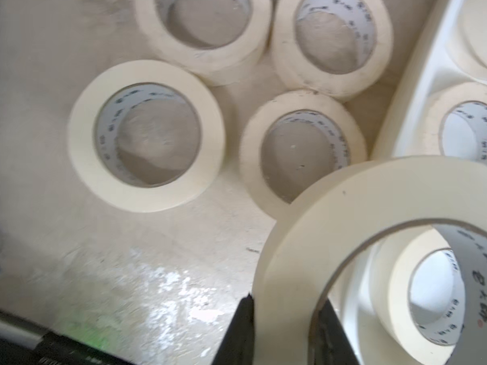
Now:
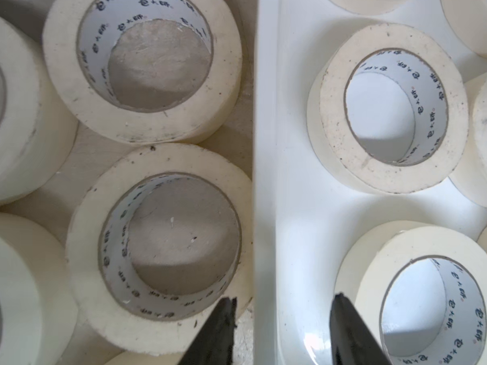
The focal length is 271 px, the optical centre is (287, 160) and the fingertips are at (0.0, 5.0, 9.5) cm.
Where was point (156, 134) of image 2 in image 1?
[320, 86]
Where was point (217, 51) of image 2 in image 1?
[375, 53]
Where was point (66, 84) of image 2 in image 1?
[282, 30]
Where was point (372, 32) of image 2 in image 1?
[476, 87]
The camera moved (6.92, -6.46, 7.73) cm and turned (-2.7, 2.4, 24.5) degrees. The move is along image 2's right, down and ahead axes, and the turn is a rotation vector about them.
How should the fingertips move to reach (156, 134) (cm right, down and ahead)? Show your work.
Same point in image 1: (320, 86)
Lens distortion: small
Without the rotation = (320, 86) rotated by (2.7, -2.4, -24.5) degrees = (273, 68)
Disparity in x = 273 - 156 = 117 px
Pixels from centre = 273 - 287 = -14 px
Depth = (focal length * move right - pixels from centre * move ahead) / disparity = (271 * 6.92 - (-14) * 7.73) / 117 = (1875.32 - (-108.22)) / 117 = 1983.54 / 117 = 17.0 cm
Right of the camera = (x - centre x) * depth / focal length = (156 - 287) * 17.0 / 271 = -8.2 cm
Down from the camera = (y - centre y) * depth / focal length = (134 - 160) * 17.0 / 271 = -1.6 cm
From the fingertips = (right, down, depth) - fingertips = (-8.2, -1.6, 17.0) - (0.0, 5.0, 9.5) = (-8.2, -6.6, 7.5) cm
Between the fingers? no
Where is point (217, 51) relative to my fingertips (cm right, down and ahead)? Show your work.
Same point in image 1: (375, 53)
Lens distortion: small
Without the rotation = (375, 53) rotated by (2.7, -2.4, -24.5) degrees = (309, 14)
Disparity in x = 309 - 217 = 92 px
Pixels from centre = 309 - 287 = 22 px
Depth = (focal length * move right - pixels from centre * move ahead) / disparity = (271 * 6.92 - 22 * 7.73) / 92 = (1875.32 - 170.06) / 92 = 1705.26 / 92 = 18.5 cm
Right of the camera ~ -4.8 cm
Down from the camera ~ -7.0 cm
From the fingertips = (right, down, depth) - fingertips = (-4.8, -7.0, 18.5) - (0.0, 5.0, 9.5) = (-4.8, -12.0, 9.0) cm
Between the fingers? no
